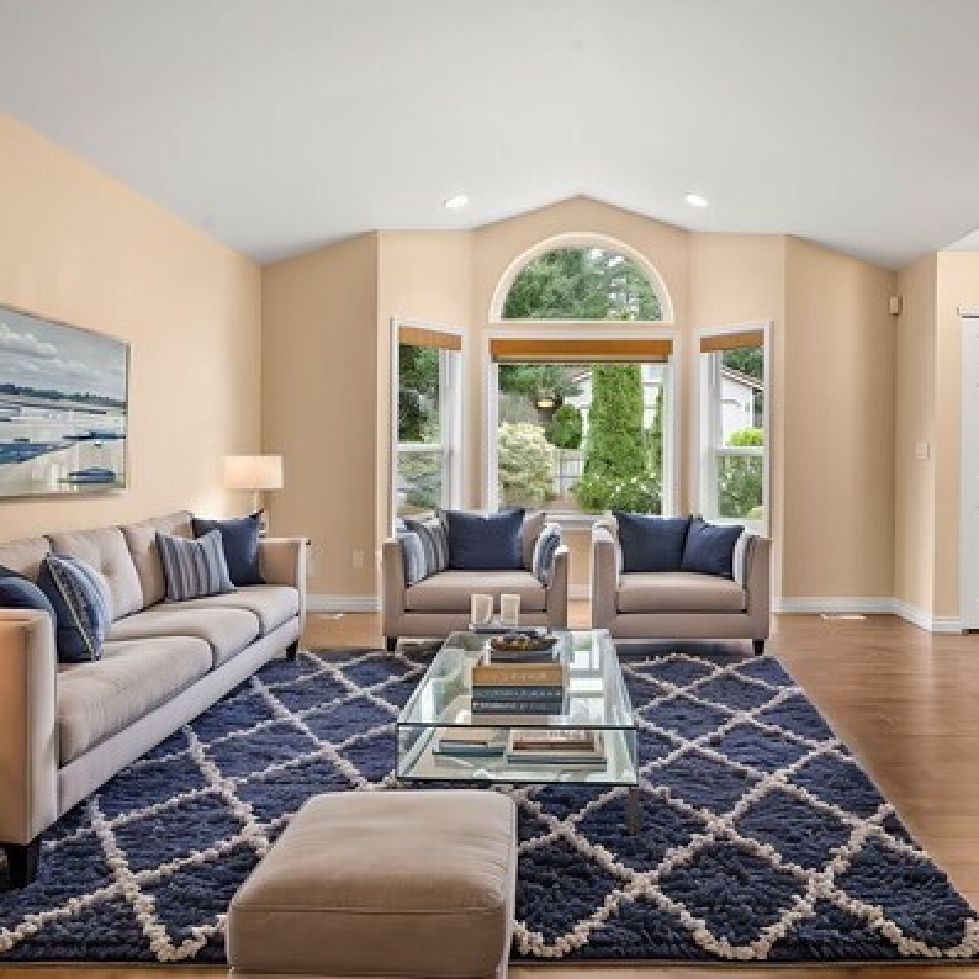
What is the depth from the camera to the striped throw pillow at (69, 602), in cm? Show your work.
Edges: (54, 554), (87, 662)
Real span across the line of sight ~ 41.0 cm
Apparent span = sqrt((87 - 54)**2 + (662 - 554)**2) = 113 px
Focal length ~ 890 px
Depth = focal length * real span / apparent span = 890 * 41.0 / 113 = 322.9 cm
